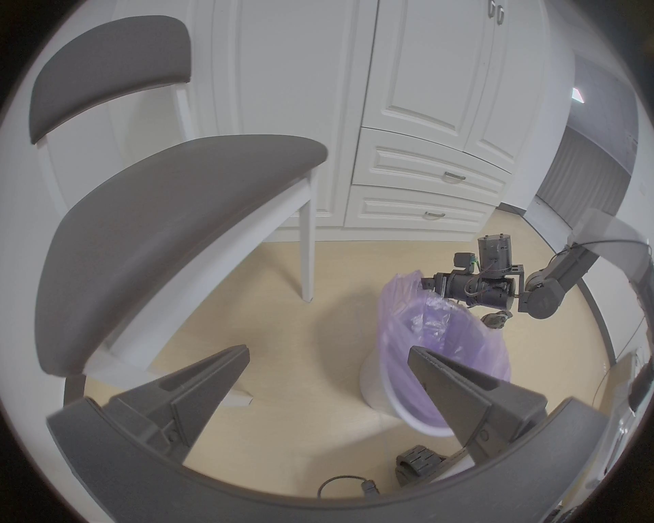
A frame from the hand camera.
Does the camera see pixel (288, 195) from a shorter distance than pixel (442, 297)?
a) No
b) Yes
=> b
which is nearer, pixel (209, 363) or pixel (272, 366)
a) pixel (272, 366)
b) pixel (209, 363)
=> b
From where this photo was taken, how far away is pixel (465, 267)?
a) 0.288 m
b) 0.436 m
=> a
